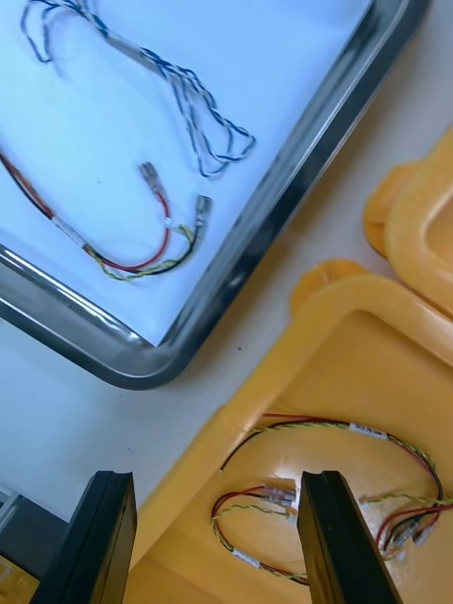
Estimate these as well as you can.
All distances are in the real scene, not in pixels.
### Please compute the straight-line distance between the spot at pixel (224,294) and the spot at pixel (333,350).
Approximately 0.082 metres.

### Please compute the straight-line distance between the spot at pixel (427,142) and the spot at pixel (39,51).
Approximately 0.206 metres.

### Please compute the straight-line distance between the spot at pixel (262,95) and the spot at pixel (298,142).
Approximately 0.030 metres.

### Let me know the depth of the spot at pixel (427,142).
Approximately 0.186 metres.

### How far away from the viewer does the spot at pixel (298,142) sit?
Approximately 0.183 metres.

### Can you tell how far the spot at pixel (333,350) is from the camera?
Approximately 0.225 metres.

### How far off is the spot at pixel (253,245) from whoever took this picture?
Approximately 0.181 metres.

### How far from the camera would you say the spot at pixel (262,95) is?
Approximately 0.186 metres.

